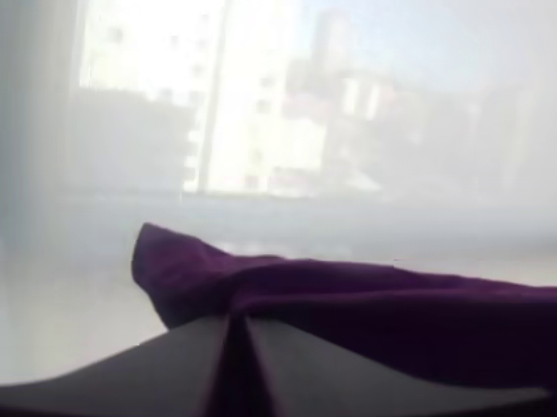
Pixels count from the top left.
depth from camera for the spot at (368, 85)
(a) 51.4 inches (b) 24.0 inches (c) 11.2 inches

(b)

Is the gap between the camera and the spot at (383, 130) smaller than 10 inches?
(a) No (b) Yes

(a)

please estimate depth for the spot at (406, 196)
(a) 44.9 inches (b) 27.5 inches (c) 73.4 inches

(b)

